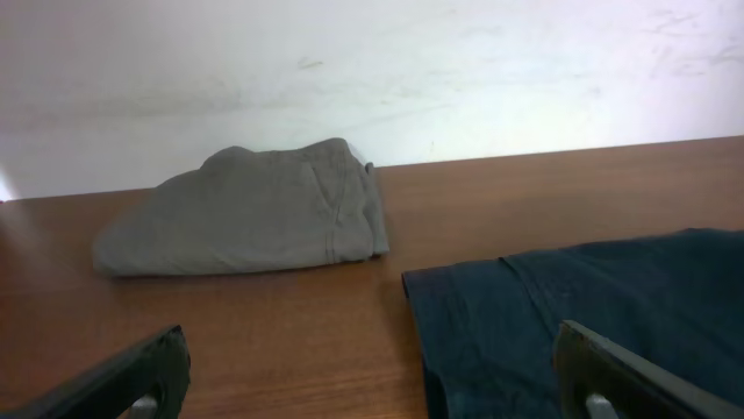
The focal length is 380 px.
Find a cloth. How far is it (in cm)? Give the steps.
Location: (272, 210)
Edges: (118, 219), (379, 198)
Span in pixels = sqrt((379 - 118)^2 + (219 - 198)^2) = 262 px
Physical span: about 31.3 cm
Distance from the camera = focal length * physical span / span in pixels = 380 * 31.3 / 262 = 45.4 cm
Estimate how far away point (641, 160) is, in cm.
60.5
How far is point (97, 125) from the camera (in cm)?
57.0
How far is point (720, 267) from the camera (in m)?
0.33
